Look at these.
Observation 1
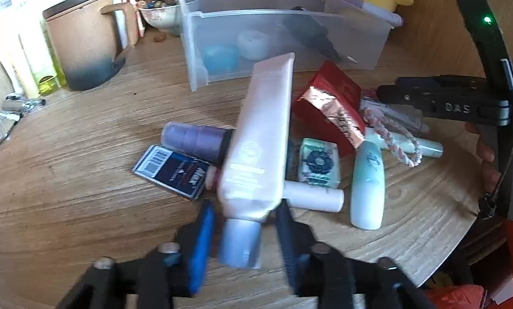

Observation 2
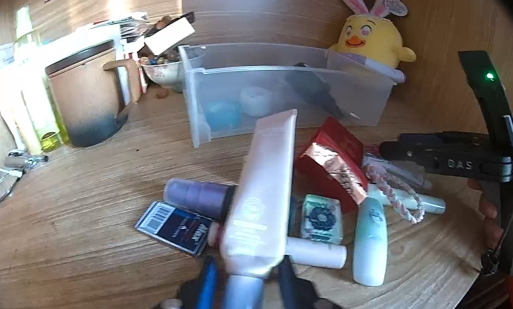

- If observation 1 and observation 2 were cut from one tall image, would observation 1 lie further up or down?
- Down
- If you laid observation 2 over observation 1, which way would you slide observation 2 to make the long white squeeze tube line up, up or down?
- Up
